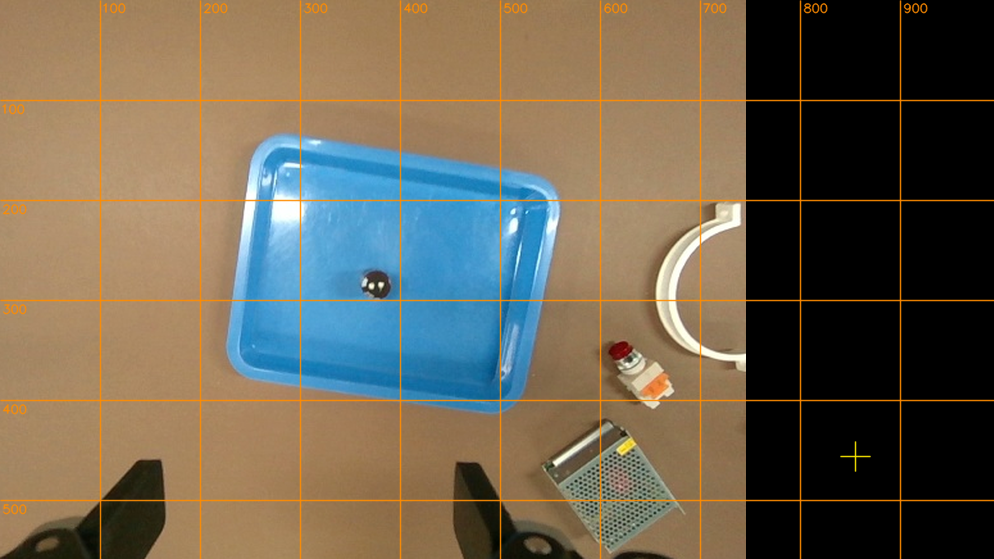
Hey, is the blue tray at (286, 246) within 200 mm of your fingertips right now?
No
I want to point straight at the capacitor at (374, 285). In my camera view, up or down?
Up
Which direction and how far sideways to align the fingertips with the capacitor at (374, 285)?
Right: 46 mm
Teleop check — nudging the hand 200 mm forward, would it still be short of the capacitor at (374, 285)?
Yes
